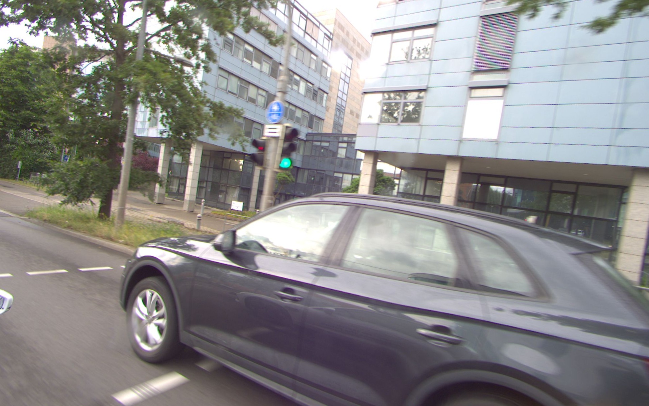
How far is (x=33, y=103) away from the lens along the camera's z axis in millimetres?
33565

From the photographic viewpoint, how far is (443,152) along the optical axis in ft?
56.5

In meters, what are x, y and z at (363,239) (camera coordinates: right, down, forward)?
(0.24, 0.16, 2.08)

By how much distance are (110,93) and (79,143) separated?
1.97m

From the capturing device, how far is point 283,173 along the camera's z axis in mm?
6372

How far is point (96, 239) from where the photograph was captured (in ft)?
27.6

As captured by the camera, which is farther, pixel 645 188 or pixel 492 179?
pixel 492 179

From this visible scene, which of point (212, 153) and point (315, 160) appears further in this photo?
point (315, 160)

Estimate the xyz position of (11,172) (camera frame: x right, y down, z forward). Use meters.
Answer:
(-31.86, -3.83, 33.78)

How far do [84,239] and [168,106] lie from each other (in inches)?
164

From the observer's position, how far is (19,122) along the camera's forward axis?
33.1m

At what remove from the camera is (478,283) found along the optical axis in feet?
10.2

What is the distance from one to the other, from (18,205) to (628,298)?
68.7 ft

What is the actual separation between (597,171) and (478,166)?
545 cm

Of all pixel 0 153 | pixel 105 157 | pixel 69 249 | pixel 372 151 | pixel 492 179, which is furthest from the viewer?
pixel 0 153

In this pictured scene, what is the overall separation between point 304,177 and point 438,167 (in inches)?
920

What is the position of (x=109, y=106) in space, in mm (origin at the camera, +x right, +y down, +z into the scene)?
(-7590, -3555, 11664)

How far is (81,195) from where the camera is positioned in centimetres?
1040

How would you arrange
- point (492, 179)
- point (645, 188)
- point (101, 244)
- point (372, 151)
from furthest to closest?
point (492, 179) > point (372, 151) > point (645, 188) > point (101, 244)

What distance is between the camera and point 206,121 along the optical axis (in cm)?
1019

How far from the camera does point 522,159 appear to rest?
15291 millimetres

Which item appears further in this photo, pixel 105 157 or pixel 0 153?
pixel 0 153

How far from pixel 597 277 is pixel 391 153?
18267 millimetres
